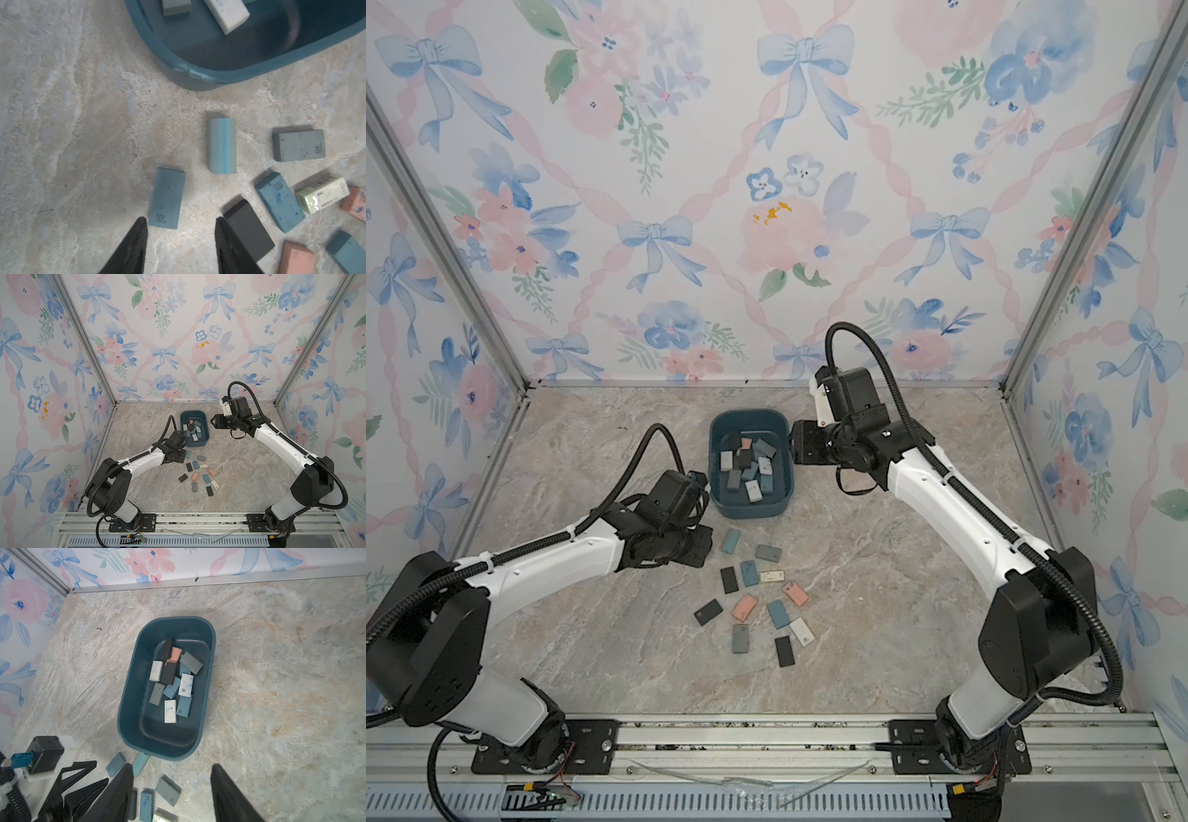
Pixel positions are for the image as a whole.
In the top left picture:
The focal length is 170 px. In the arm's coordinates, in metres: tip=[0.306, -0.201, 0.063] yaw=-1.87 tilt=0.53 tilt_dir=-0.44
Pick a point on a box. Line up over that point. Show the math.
Box: pixel (205, 76)
Where the gripper would land: (178, 197)
Gap right in the picture ≈ 0.011 m
Gap up in the picture ≈ 0.074 m
Picture right, in the arm's axes = (cos(yaw), sin(yaw)) = (cos(-1.87), sin(-1.87)) = (-0.295, -0.956)
Picture up, in the arm's axes = (-sin(yaw), cos(yaw)) = (0.956, -0.295)
Move = gap right × picture right + gap up × picture up = 0.011 × (-0.295, -0.956) + 0.074 × (0.956, -0.295) = (0.067, -0.032) m
Target = tip + move = (0.306, -0.201) + (0.067, -0.032) = (0.373, -0.233) m
Length of the move = √(0.067² + (-0.032)²) = 0.074 m
Lined up before the move (within 0.02 m)? 0.074 ≥ 0.02, so no
